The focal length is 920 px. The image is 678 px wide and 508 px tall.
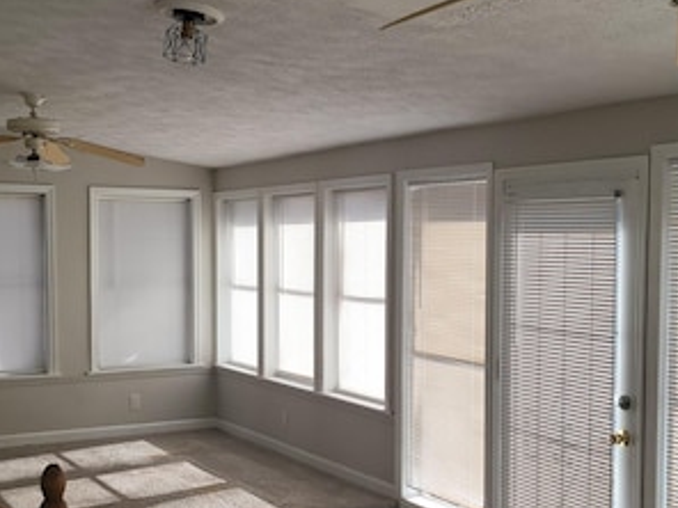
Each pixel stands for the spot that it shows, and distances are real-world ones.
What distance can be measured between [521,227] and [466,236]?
48 cm

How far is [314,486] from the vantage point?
5962 mm

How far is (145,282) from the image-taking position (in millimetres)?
7850

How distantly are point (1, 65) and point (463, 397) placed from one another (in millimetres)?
3035

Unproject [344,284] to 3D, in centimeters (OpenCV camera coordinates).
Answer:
(4, 22, 637)

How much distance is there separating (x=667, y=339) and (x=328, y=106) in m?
2.14

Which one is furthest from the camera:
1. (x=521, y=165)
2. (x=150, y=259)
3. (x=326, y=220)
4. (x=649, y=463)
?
(x=150, y=259)

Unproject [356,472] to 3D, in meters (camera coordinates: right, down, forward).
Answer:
(0.12, 1.46, 6.05)

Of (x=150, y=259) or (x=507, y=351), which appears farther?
(x=150, y=259)

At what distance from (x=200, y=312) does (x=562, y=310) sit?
428 cm

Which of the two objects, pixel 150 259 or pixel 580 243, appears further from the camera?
pixel 150 259

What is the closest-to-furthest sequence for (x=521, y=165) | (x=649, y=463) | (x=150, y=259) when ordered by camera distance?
(x=649, y=463) < (x=521, y=165) < (x=150, y=259)

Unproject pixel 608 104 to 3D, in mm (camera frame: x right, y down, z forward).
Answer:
(1232, -680, 4224)

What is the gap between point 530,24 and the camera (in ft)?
10.5

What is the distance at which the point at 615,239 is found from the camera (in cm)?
416

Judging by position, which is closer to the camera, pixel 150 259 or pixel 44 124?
pixel 44 124

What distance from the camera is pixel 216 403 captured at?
26.4ft

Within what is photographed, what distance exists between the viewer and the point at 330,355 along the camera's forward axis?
6.46 m

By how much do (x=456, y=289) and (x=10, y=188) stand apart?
3846 millimetres

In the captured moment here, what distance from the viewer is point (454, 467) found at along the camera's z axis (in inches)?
207

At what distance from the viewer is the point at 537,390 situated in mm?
4625

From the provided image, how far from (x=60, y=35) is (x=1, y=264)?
363 cm

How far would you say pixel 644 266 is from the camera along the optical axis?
4008 mm
